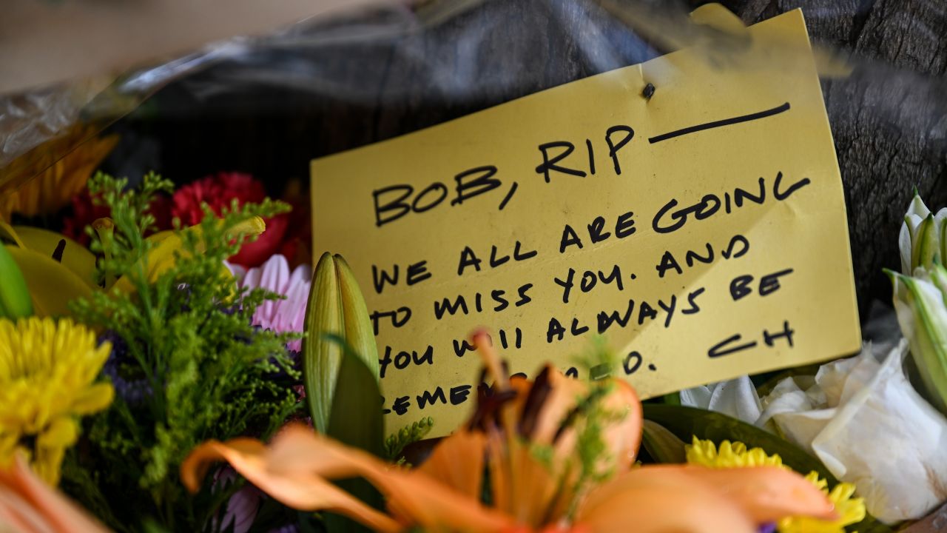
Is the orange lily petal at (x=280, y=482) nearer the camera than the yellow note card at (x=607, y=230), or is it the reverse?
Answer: The orange lily petal
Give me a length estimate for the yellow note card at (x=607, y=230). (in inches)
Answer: 7.4 inches
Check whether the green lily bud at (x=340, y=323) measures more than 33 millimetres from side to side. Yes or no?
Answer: No
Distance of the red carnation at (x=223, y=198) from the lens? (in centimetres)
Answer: 50.7 centimetres
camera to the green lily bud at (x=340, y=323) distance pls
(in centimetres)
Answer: 35.6 centimetres
